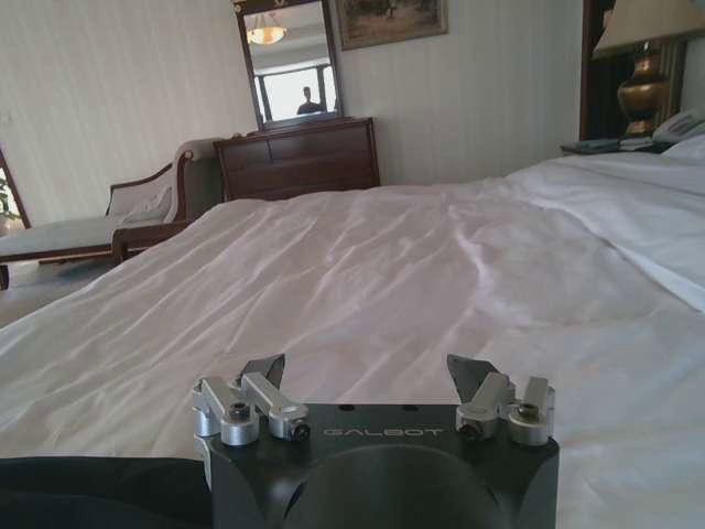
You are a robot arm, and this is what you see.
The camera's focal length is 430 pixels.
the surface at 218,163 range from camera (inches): 134
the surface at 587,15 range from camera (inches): 117
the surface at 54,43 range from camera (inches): 134
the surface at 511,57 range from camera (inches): 126
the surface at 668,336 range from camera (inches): 18
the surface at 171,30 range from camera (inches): 131
